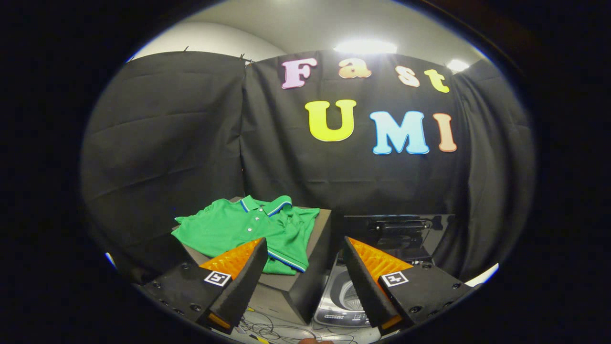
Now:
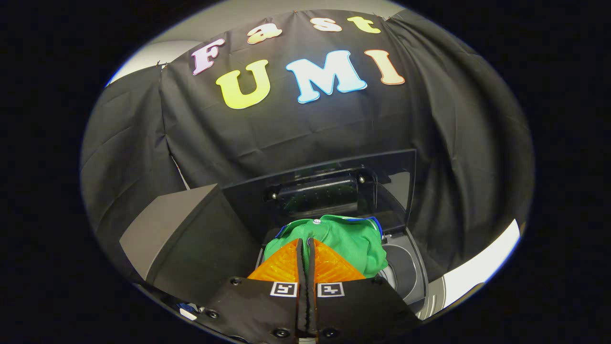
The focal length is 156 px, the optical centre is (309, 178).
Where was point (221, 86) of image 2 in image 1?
[309, 112]
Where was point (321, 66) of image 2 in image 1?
[399, 123]
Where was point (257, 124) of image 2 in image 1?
[333, 160]
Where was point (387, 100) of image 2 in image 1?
[438, 165]
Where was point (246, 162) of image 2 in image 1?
[312, 188]
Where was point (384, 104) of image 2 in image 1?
[435, 169]
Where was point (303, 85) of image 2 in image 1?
[380, 137]
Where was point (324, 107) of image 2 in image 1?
[391, 162]
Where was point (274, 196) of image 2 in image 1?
[377, 227]
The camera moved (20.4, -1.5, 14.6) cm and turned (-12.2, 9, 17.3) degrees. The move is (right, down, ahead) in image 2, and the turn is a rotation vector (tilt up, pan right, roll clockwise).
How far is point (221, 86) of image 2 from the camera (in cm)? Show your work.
Match in image 1: (309, 112)
Lens distortion: too large to triangulate
Depth by eye ~ 63.5 cm
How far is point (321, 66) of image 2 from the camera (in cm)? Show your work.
Match in image 1: (399, 123)
Lens distortion: too large to triangulate
Depth by eye ~ 58.0 cm
